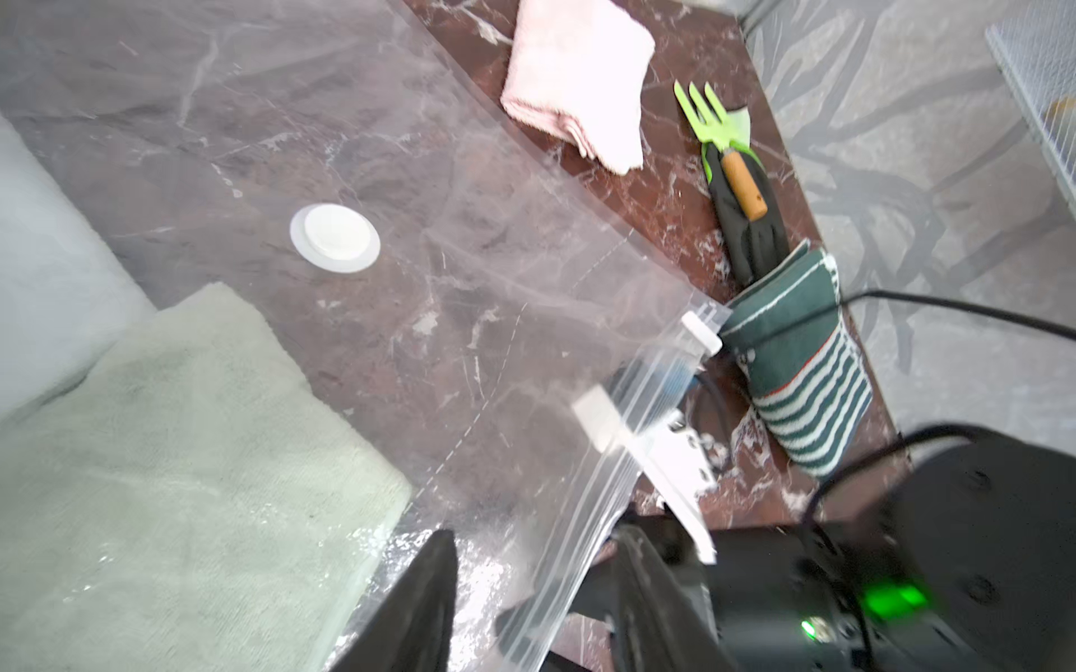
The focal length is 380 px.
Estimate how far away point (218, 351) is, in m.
0.203
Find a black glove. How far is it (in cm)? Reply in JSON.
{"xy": [756, 241], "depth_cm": 43.6}
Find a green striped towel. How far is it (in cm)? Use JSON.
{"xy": [808, 383], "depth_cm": 38.9}
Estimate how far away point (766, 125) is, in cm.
54.3
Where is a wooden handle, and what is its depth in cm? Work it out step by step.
Location: (737, 176)
Endpoints: (726, 151), (759, 218)
Size in the image = sqrt((759 - 726)^2 + (218 - 151)^2) = 75 px
Physical size: about 8.8 cm
Distance = focal length * physical size / size in the image = 380 * 8.8 / 75 = 44.6 cm
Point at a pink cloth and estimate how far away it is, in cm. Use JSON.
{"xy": [580, 47], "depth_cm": 37.4}
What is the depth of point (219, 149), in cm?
25.7
